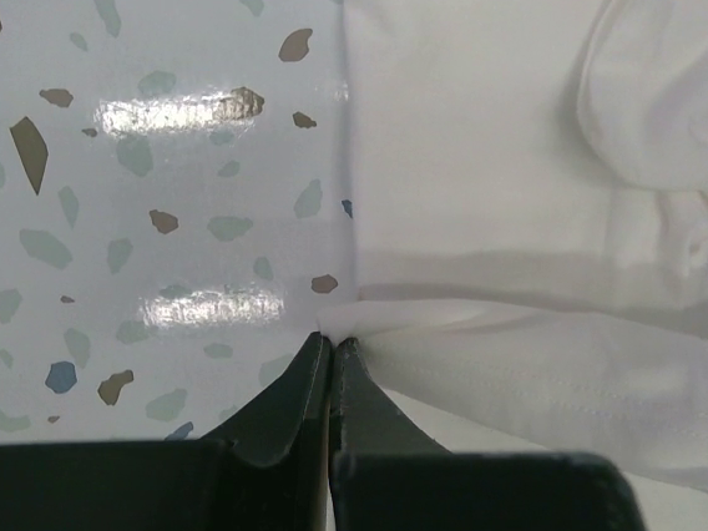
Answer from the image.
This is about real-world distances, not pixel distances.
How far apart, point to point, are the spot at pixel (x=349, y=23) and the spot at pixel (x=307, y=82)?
Straight line: 0.025m.
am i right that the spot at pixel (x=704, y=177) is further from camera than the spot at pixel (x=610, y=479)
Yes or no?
yes
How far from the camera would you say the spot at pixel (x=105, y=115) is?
About 0.175m.
